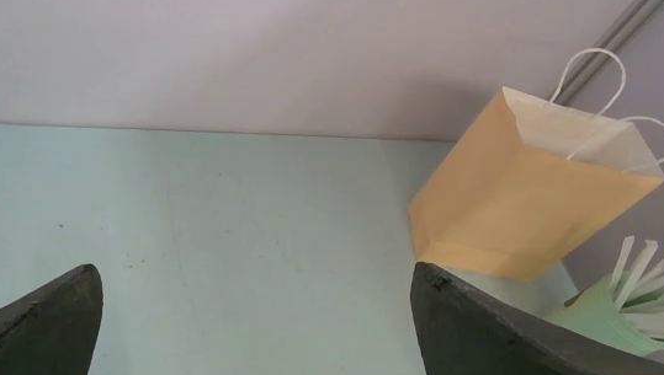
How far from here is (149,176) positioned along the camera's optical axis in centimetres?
76.5

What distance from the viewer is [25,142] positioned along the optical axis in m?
0.720

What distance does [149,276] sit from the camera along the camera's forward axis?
667 mm

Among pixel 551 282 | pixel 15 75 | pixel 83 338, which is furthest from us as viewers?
pixel 551 282

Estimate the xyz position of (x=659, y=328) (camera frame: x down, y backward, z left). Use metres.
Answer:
(0.179, -0.709, -0.405)

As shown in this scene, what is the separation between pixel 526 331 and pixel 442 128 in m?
0.983

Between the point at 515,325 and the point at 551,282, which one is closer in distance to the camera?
the point at 515,325

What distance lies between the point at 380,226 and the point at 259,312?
0.270 meters

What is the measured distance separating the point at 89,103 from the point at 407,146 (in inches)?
22.44

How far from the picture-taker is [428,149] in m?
1.045

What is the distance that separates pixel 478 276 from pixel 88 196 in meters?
0.618

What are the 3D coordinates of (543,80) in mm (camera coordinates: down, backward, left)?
(-194, -1032, -381)

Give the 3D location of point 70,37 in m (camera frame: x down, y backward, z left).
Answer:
(-0.198, -0.663, 0.343)

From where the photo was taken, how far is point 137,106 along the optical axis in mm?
783

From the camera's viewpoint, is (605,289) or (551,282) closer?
(605,289)

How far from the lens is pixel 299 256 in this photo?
0.778 meters

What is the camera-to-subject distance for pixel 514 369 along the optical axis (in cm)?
9.2

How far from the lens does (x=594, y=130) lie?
746 millimetres

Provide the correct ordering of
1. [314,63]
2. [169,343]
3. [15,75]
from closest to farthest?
[169,343], [15,75], [314,63]

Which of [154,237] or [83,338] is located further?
[154,237]

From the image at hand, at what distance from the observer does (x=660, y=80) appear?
0.919m

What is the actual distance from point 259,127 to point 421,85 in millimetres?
288

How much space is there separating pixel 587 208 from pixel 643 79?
316 mm
